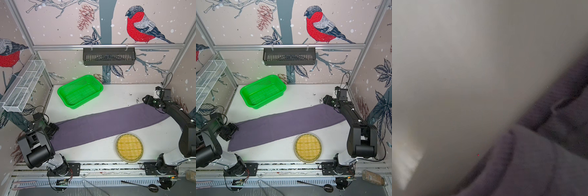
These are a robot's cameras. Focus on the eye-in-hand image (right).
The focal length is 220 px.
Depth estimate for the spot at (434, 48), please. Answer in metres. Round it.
about 0.07 metres
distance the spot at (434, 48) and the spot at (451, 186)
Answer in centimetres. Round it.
about 5 centimetres
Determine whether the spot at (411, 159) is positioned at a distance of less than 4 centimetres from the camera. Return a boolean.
false
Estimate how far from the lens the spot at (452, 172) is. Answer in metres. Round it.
about 0.09 metres
